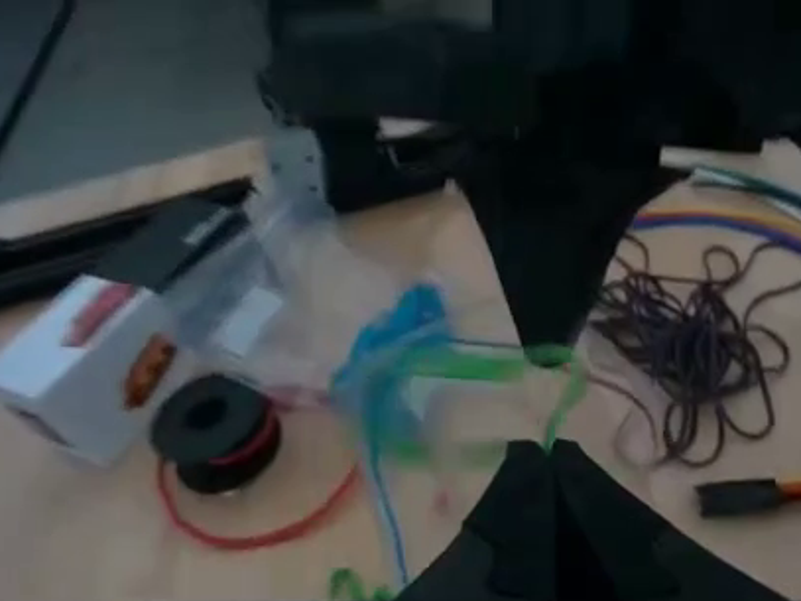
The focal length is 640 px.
Query: Wider than 3.5 cm? I mean the black spool.
Result: Yes.
Query: how far away is the black spool from the camera in this shot
Give it in cm. Leave out the unit.
Result: 36
